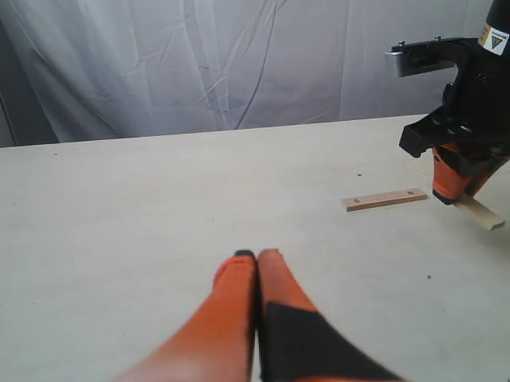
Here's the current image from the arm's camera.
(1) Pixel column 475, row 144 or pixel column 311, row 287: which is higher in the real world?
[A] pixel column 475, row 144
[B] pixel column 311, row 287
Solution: A
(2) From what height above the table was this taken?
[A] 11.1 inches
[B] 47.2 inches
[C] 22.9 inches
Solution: A
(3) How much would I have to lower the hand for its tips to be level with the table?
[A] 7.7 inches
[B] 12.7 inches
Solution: A
